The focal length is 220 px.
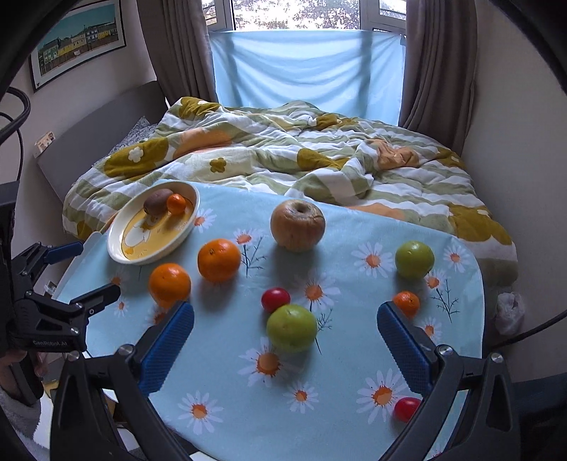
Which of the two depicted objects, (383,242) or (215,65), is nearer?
(383,242)

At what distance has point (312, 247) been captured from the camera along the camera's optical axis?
286mm

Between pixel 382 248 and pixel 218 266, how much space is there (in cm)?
23.0

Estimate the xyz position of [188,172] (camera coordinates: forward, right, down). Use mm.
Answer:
(741, -362, -264)

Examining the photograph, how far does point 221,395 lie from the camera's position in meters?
0.189

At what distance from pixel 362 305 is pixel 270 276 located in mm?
124

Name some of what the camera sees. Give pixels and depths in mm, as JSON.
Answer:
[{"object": "larger green fruit", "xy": [291, 327], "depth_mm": 195}]

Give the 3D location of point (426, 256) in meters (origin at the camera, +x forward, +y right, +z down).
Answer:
(0.229, 0.178, 0.018)

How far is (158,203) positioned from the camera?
1.154ft

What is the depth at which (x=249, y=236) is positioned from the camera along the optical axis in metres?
0.331

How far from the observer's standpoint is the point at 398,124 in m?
1.188

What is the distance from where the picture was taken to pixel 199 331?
24.0 cm

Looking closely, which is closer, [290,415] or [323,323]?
[290,415]

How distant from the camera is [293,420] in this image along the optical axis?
170 millimetres

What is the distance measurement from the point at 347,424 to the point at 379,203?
571 millimetres

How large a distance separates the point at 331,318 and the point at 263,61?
5.242ft

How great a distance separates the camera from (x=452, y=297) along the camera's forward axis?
0.772 feet

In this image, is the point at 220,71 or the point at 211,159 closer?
the point at 211,159
